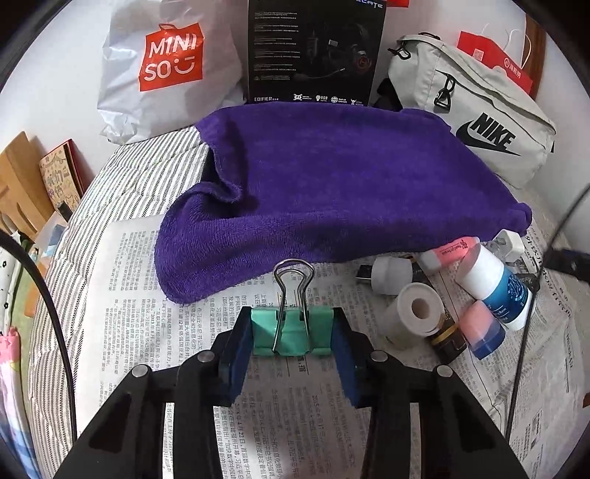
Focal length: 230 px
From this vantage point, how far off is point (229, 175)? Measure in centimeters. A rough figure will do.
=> I'd estimate 16 centimeters.
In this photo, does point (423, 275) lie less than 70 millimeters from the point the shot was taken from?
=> no
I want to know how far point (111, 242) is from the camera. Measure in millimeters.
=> The depth is 147 millimeters.
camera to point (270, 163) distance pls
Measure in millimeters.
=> Point (270, 163) sits about 204 millimeters away.
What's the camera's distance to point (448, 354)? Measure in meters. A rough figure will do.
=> Its depth is about 0.10 meters.
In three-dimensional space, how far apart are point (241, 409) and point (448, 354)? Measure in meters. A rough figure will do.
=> Around 0.12 meters, point to point.
